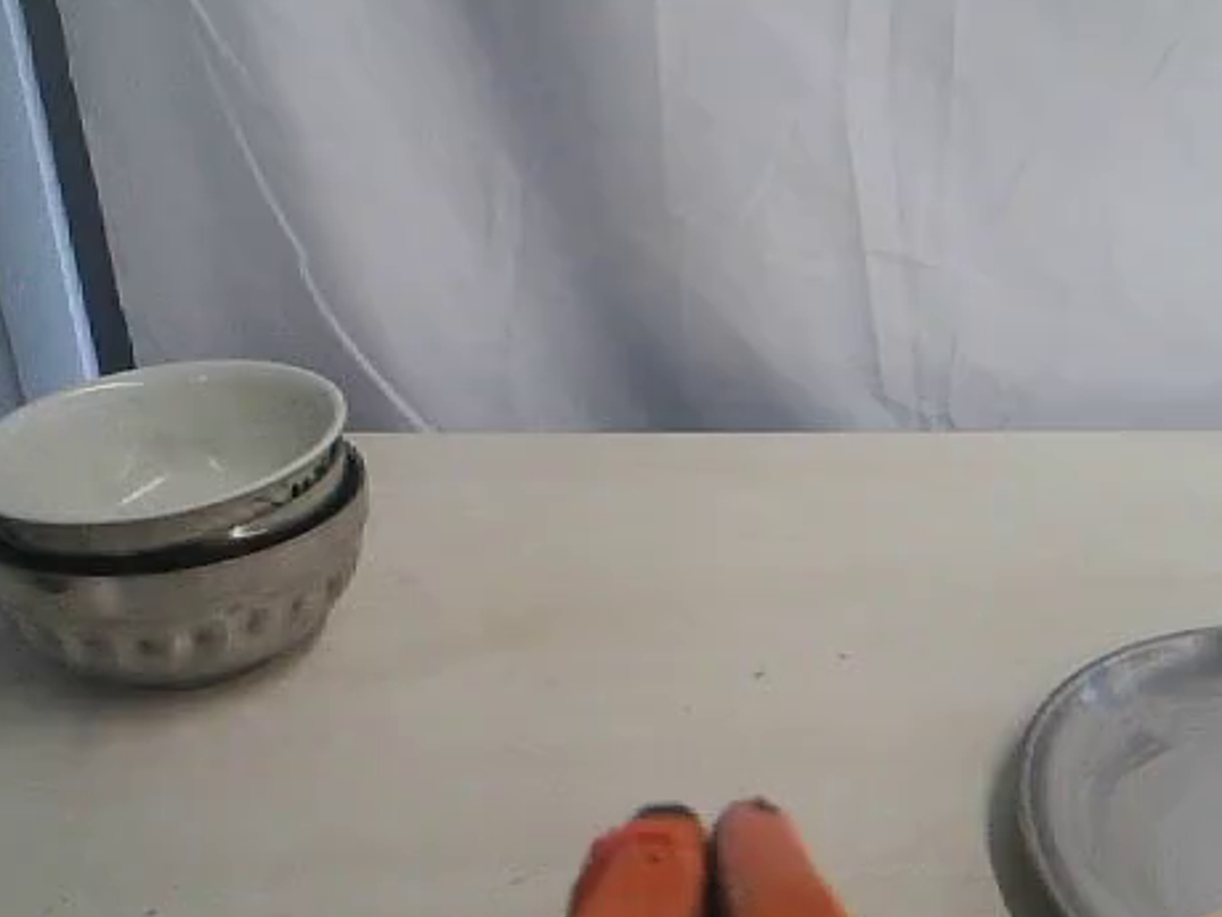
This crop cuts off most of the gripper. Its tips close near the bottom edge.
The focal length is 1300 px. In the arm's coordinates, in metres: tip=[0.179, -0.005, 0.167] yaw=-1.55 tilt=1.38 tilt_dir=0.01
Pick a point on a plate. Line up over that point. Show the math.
Plate: at (1175, 772)
Spot straight below the gripper: below the picture
Gap right in the picture ~ 0.178 m
Gap up in the picture ~ 0.260 m
Picture right, in the arm's axes = (cos(yaw), sin(yaw)) = (cos(-1.55), sin(-1.55)) = (0.021, -1.000)
Picture up, in the arm's axes = (-sin(yaw), cos(yaw)) = (1.000, 0.021)
Move = gap right * picture right + gap up * picture up = 0.178 * (0.021, -1.000) + 0.260 * (1.000, 0.021) = (0.264, -0.173) m
New position = tip + move = (0.179, -0.005) + (0.264, -0.173) = (0.443, -0.178) m
Length of the move = sqrt(0.264**2 + (-0.173)**2) = 0.316 m
Lined up before the move (within 0.02 m)? 0.316 >= 0.02, so no
